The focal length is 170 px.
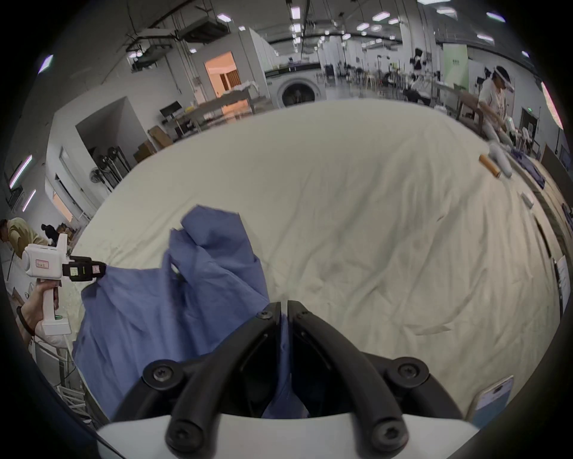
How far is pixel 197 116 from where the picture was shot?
1.541m

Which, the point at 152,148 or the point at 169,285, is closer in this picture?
the point at 169,285

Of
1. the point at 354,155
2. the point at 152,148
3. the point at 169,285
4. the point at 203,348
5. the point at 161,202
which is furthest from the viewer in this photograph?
the point at 152,148

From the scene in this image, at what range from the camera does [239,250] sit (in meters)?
0.159

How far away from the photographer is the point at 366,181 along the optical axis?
219 millimetres

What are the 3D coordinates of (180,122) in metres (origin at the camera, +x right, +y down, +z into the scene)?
(-3.616, -3.643, 4.252)

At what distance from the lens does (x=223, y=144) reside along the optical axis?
1.541 ft

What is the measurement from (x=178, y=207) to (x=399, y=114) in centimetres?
71.6

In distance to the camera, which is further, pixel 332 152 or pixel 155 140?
pixel 155 140

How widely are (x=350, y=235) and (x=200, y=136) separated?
891 mm

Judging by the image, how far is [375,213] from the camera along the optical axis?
0.182 m

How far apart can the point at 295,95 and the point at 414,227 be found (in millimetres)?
1947

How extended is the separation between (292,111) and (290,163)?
0.447 m

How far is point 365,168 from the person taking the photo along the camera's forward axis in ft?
0.784

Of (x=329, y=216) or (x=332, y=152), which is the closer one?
(x=329, y=216)

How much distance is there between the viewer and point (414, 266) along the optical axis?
0.133m

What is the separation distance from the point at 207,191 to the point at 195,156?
28.9 cm

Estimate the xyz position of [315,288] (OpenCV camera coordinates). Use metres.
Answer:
(0.026, 0.054, 0.148)

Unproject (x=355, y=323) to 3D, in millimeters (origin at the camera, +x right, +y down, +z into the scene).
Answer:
(57, 78, 120)

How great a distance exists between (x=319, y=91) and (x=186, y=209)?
73.01 inches

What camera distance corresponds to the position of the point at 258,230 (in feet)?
0.680

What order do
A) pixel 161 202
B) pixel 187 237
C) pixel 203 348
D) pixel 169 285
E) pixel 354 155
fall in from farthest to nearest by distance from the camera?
pixel 161 202
pixel 354 155
pixel 187 237
pixel 169 285
pixel 203 348

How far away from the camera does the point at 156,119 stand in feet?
11.811
